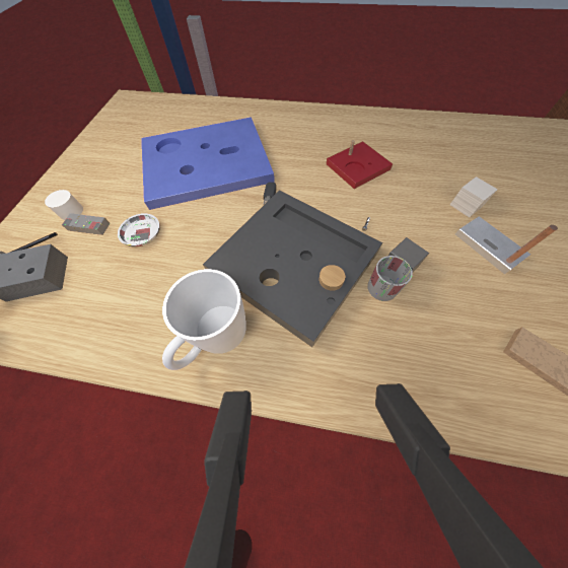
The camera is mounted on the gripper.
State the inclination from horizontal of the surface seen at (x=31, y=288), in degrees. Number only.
90
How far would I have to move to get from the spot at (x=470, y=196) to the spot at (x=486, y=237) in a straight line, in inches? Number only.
2.7
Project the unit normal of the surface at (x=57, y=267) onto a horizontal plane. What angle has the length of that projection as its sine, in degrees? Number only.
90
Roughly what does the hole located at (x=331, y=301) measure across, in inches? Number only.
0.4
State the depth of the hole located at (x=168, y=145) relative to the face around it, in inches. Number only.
0.4
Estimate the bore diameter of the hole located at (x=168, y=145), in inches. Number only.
1.8
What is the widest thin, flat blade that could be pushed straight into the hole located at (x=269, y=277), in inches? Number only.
1.0
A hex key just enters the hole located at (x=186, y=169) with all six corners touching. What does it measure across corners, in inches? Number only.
1.0
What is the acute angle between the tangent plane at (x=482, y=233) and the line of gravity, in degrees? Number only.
89
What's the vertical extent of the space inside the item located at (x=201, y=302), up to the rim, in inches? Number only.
3.0
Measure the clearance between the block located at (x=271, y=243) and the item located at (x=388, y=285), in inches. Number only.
0.4
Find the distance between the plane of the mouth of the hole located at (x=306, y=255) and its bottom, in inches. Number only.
0.3
